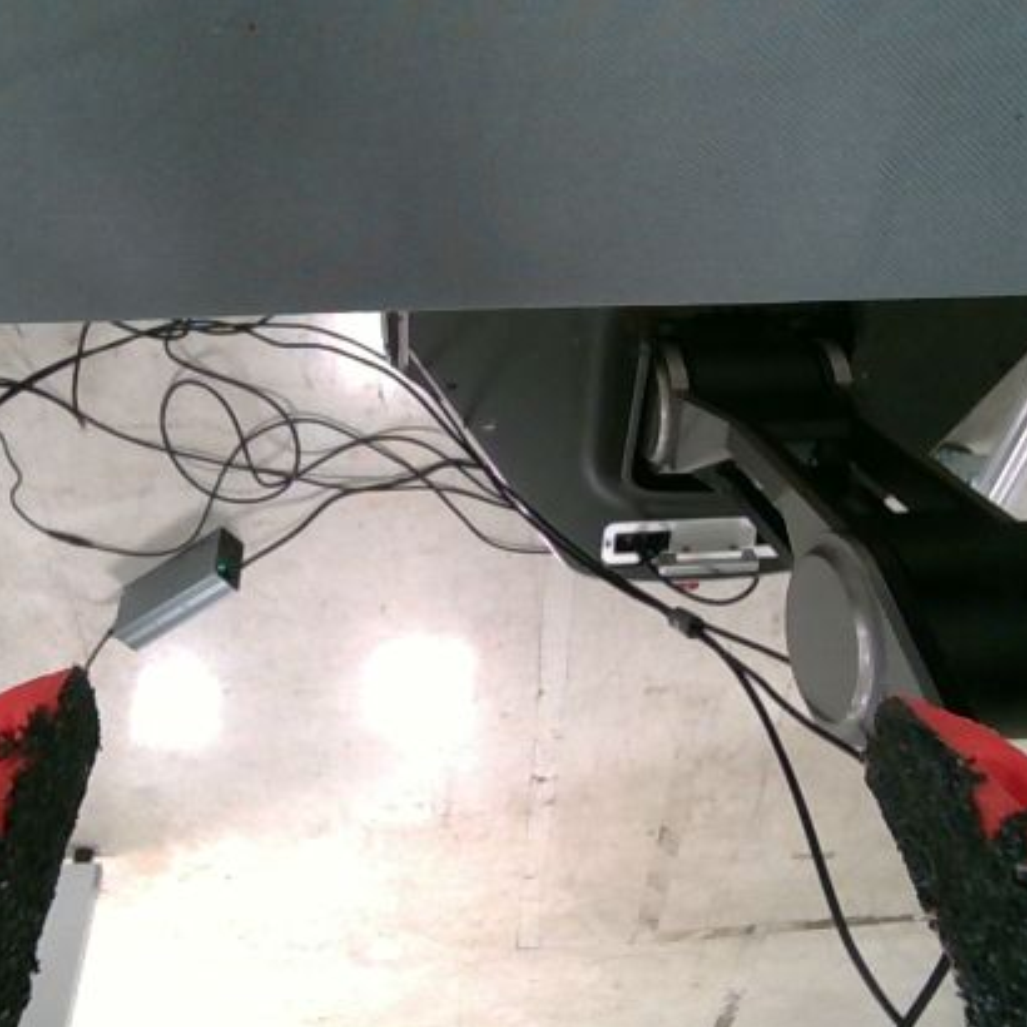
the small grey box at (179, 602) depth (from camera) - 1.39 m
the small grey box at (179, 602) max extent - 0.23 m
